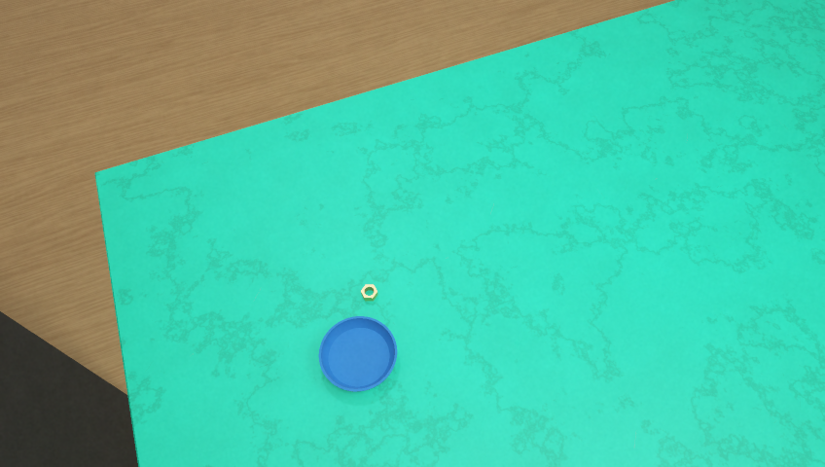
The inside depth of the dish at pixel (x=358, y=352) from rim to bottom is 11 mm.
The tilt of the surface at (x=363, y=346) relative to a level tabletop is 0 deg.
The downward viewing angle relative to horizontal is 57 deg.
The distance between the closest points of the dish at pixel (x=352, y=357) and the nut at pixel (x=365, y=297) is 26 mm.
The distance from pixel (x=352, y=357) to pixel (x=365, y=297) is 67 mm.
